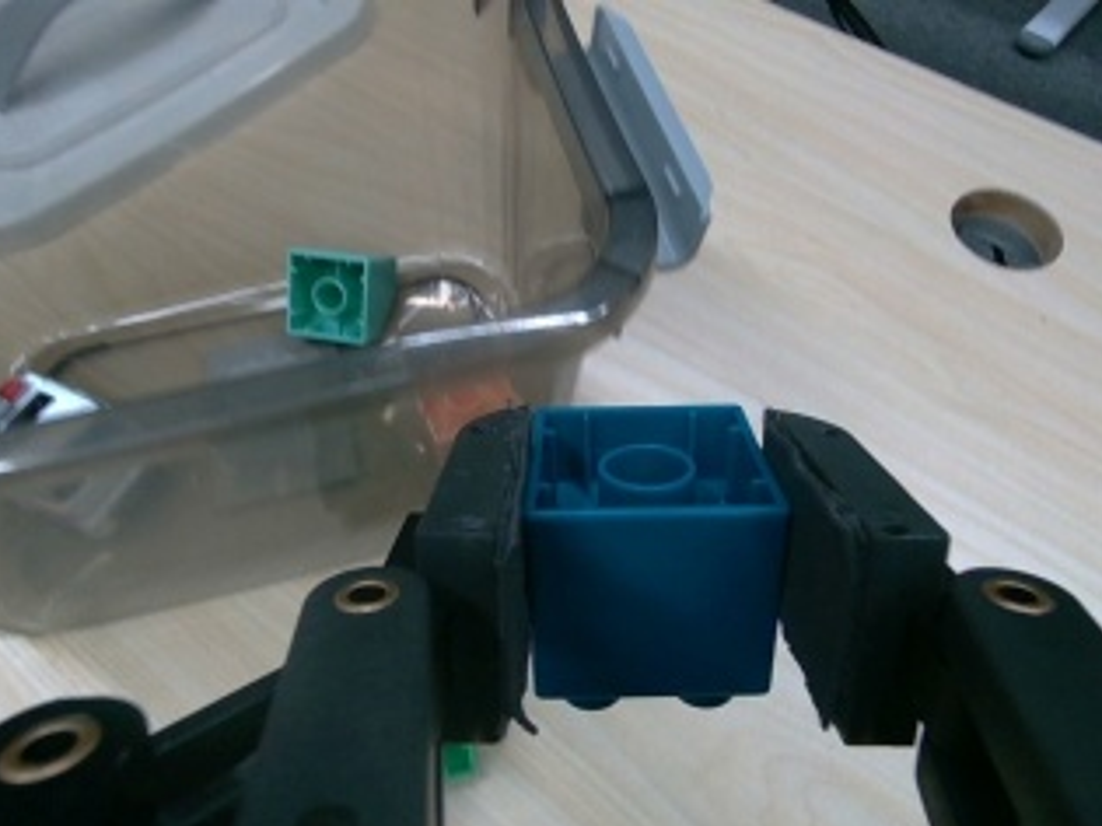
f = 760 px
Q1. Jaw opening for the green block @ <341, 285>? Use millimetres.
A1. Approximately 39 millimetres.

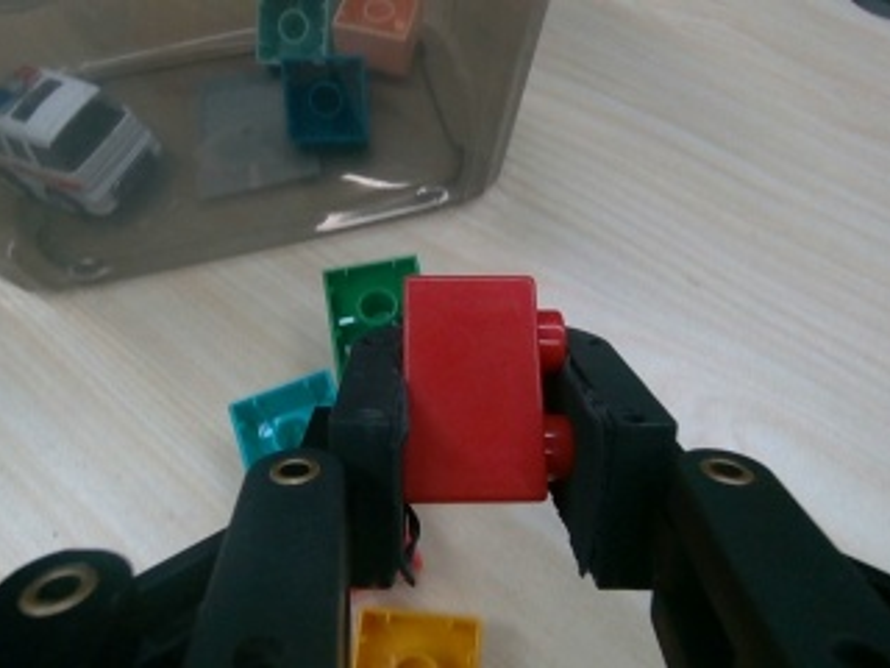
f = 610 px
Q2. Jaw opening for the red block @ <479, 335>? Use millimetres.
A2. Approximately 19 millimetres.

